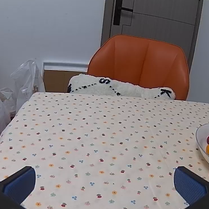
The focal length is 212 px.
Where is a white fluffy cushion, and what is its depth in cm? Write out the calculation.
Position in the image: (122, 86)
Opposite edges: (69, 83), (172, 90)
Span in pixels = √((172 − 69)² + (90 − 83)²) = 103 px
Real span ≈ 45.7 cm
Depth = focal length × real span ÷ span in pixels = 212 × 45.7 ÷ 103 = 94.1 cm
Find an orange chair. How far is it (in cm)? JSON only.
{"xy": [142, 62], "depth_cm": 97.1}
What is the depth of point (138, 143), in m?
0.44
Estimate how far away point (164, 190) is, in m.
0.33
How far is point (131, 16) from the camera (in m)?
1.62
